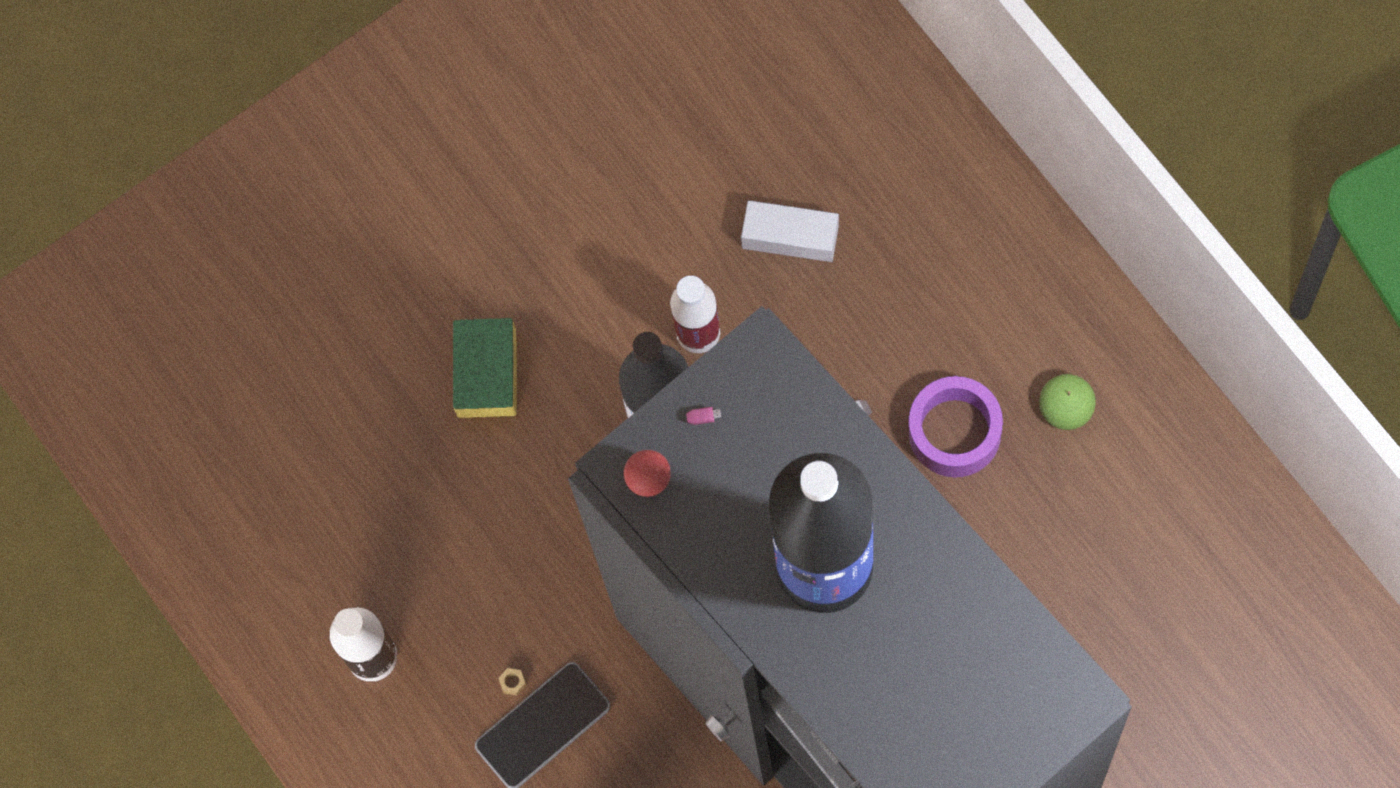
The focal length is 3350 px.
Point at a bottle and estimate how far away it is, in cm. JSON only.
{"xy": [822, 532], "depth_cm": 281.4}
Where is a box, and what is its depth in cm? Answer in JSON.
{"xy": [790, 231], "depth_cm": 375.6}
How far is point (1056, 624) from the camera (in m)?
3.042
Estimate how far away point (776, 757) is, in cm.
361.8
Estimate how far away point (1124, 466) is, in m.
3.700
